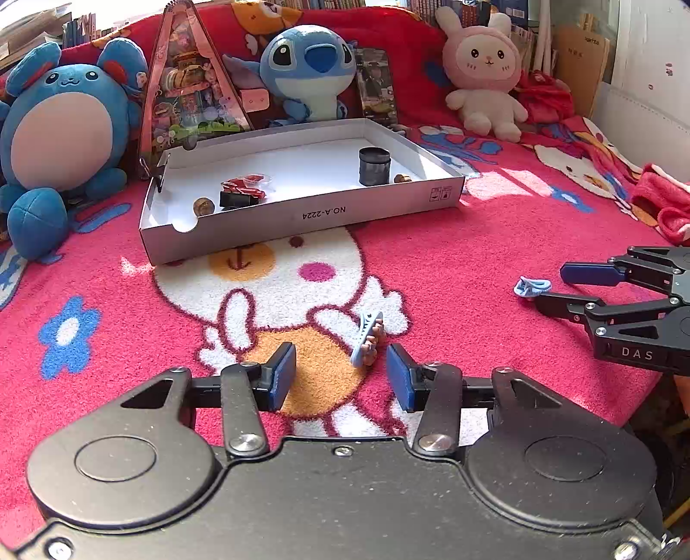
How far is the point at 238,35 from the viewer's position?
0.40m

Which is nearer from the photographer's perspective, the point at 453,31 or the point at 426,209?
the point at 426,209

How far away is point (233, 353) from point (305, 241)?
0.385ft

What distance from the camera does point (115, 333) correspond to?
17.7cm

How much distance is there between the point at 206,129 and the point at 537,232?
0.43 meters

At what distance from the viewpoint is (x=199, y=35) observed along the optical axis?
0.29 m

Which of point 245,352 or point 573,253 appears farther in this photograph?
point 573,253

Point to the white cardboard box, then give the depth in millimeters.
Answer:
(302, 216), 255 millimeters

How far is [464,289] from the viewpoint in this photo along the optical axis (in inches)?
8.96

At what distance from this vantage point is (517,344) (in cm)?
18.7

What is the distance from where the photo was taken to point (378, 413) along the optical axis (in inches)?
5.92

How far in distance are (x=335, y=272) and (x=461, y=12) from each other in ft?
2.35

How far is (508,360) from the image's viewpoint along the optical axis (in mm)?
176

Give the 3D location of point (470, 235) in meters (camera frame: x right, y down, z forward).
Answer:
(0.118, -0.033, 0.281)

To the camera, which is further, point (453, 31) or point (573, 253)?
point (453, 31)

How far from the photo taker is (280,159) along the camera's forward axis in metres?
0.40

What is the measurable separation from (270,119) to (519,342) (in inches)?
16.77

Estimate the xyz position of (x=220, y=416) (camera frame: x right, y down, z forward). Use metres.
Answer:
(-0.062, 0.073, 0.142)
